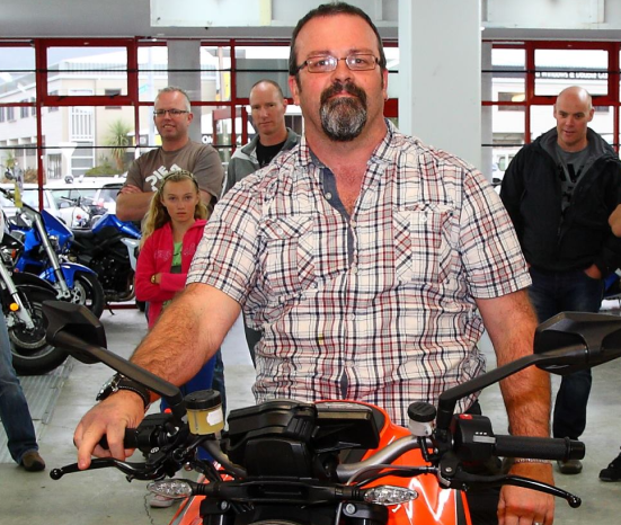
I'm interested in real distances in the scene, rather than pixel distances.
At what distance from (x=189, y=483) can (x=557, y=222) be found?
160 inches

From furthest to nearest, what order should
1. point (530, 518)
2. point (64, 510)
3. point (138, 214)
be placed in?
point (138, 214)
point (64, 510)
point (530, 518)

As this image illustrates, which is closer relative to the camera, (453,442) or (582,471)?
(453,442)

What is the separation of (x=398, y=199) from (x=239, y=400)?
4.91 meters

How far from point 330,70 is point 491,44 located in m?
12.4

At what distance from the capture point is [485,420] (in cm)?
135

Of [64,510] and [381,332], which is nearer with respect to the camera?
[381,332]

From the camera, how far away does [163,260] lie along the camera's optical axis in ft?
16.1

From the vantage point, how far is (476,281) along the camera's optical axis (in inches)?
80.6

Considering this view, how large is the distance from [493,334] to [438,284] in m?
0.15

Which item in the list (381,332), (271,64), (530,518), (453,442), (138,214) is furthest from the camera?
(271,64)

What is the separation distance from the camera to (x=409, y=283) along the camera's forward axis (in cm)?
201

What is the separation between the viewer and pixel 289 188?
7.07 feet

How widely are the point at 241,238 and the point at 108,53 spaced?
12.2 meters

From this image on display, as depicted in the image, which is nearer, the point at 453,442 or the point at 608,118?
the point at 453,442

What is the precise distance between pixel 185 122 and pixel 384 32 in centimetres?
759

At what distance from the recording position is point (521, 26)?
1075 centimetres

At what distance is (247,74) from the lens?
44.4 feet

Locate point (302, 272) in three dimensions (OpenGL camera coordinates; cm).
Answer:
(-2, -2, -204)

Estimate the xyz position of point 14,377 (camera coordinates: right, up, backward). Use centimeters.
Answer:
(-147, -57, -518)

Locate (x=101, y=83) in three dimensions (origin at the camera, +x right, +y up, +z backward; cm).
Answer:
(-270, 231, -1348)

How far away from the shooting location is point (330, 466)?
139cm

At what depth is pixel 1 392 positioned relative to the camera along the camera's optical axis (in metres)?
5.12
